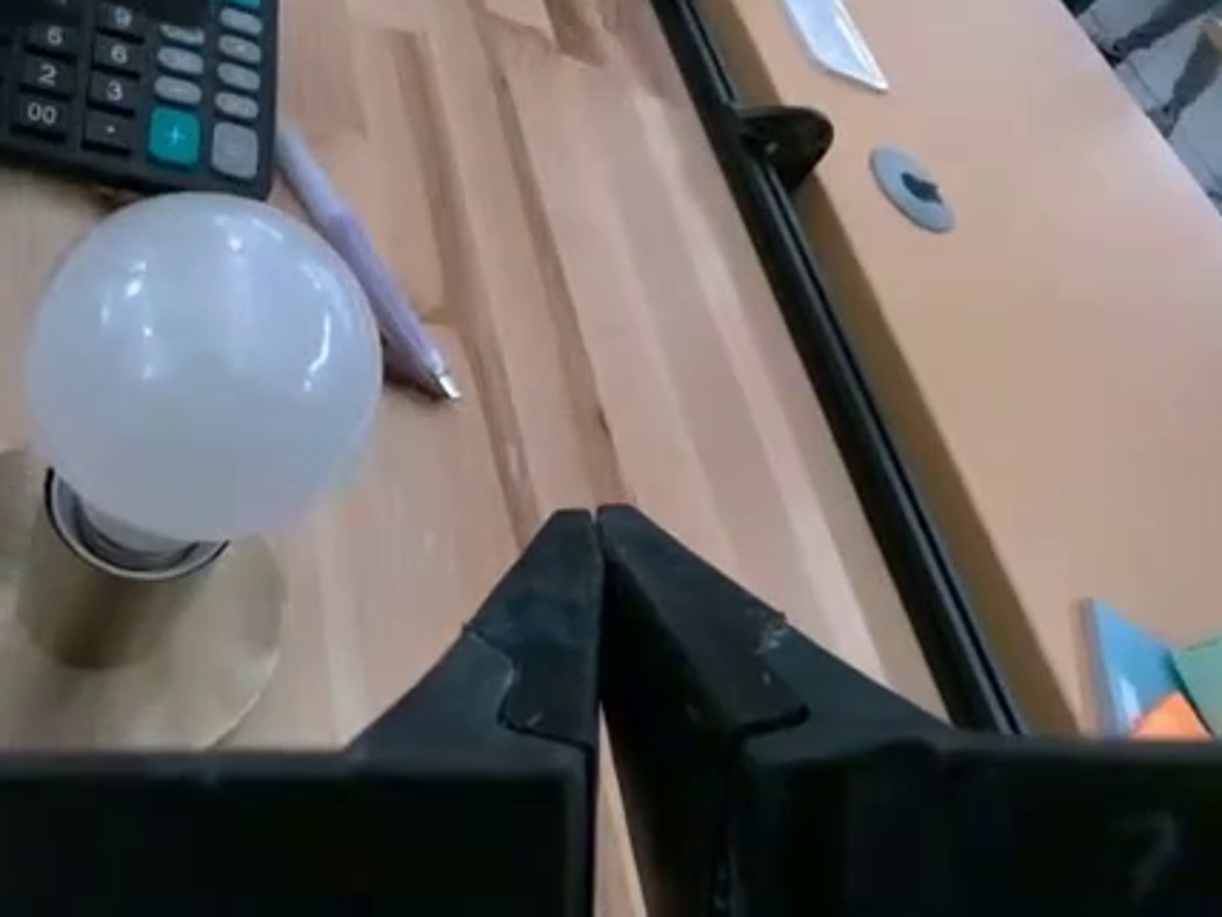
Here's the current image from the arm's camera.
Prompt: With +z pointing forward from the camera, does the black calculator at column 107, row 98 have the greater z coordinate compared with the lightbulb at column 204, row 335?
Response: Yes

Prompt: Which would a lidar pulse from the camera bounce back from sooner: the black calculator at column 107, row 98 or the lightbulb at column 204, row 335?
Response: The lightbulb

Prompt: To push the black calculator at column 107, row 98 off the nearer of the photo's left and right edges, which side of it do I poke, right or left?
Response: Right

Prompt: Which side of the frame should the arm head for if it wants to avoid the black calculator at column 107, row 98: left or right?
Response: Right

